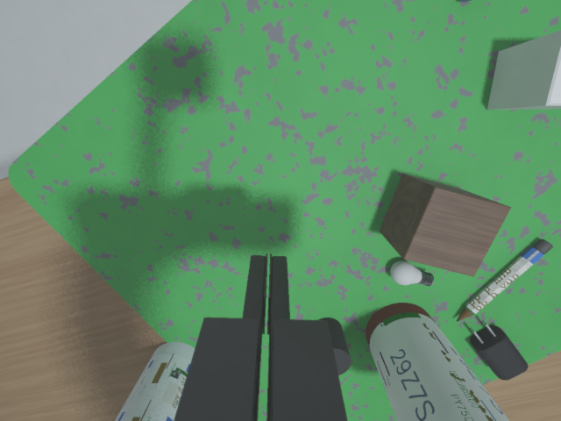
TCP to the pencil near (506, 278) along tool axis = 88 mm.
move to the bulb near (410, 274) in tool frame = Right: 117 mm, then down: 72 mm, then forward: 81 mm.
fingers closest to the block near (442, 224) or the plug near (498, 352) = The block.
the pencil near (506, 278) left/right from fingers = Right: 208 mm.
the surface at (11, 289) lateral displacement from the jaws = Left: 259 mm.
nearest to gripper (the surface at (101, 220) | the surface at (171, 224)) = The surface at (171, 224).
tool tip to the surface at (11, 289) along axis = 109 mm.
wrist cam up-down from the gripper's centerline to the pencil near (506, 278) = Down: 83 mm.
